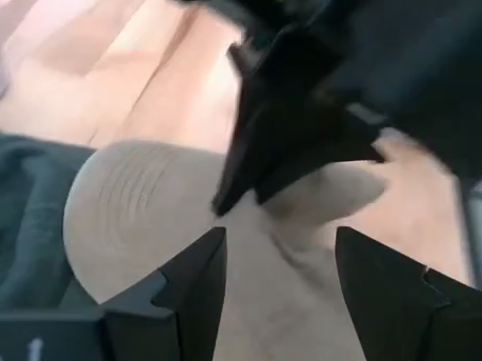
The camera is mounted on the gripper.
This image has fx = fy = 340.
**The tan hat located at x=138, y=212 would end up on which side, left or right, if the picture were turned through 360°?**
left

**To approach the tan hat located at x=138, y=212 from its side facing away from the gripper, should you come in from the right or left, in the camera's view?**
left

